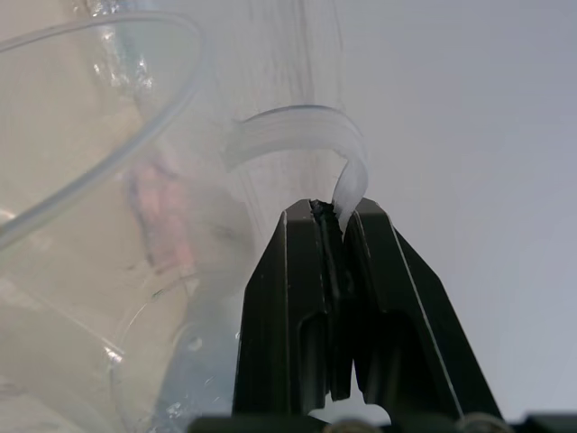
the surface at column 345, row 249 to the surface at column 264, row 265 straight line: 0.016 metres
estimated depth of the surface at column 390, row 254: 0.060 metres
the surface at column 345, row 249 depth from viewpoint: 0.067 metres
